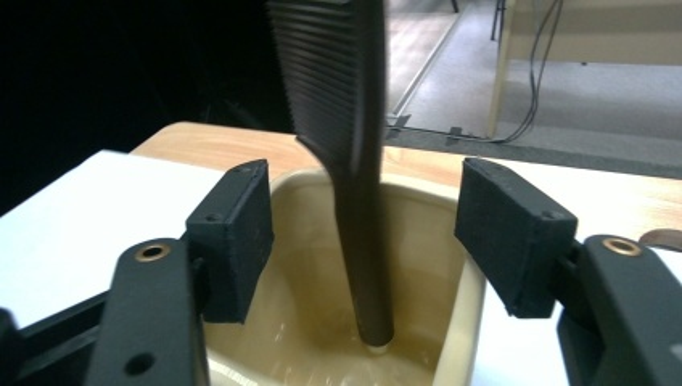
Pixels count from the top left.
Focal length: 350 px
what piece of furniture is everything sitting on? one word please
table
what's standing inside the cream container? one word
comb
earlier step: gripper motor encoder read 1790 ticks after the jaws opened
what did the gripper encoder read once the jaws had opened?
1790 ticks
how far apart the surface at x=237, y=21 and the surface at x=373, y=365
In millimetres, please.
1191 millimeters
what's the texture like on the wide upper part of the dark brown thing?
it has a row of thin, closely spaced ridges like comb teeth.
